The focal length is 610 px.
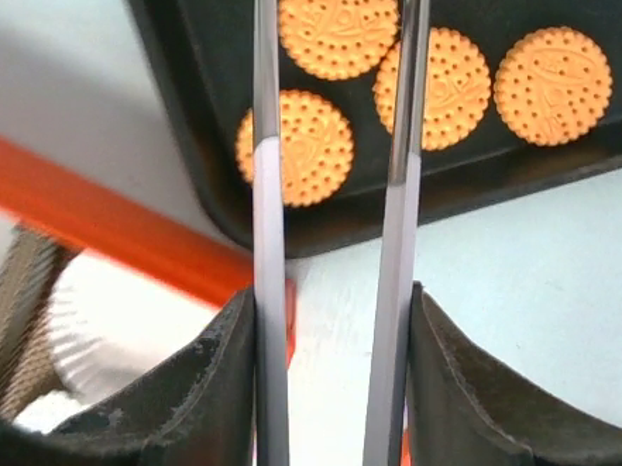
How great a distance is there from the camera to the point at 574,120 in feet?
0.817

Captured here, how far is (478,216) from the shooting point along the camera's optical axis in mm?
273

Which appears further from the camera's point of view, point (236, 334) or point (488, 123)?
point (488, 123)

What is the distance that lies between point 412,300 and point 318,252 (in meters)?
0.122

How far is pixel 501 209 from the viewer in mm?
272

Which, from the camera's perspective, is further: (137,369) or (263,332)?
(137,369)

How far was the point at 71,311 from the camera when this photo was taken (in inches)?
10.73

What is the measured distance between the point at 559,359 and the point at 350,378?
0.341 ft

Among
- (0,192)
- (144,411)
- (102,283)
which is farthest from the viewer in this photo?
(102,283)

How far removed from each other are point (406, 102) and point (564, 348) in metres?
0.200

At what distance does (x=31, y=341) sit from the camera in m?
0.273

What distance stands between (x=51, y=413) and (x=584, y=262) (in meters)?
0.256

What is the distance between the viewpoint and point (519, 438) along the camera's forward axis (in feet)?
0.214

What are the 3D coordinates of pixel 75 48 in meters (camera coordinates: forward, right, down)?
(0.251, -0.095, -0.075)

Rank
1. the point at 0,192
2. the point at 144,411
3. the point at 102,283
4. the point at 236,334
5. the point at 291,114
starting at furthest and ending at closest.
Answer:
the point at 102,283 > the point at 291,114 > the point at 0,192 > the point at 236,334 > the point at 144,411

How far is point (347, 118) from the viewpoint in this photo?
0.842ft

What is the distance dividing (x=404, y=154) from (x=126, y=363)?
0.640ft

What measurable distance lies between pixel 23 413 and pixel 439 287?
198 millimetres

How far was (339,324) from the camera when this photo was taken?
288 millimetres

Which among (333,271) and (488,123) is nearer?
(488,123)

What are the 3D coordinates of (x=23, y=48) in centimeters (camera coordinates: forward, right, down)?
(25.1, -11.6, -7.5)

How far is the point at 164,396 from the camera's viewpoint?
0.085 m

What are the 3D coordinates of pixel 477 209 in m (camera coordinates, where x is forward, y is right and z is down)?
(0.249, 0.069, -0.010)
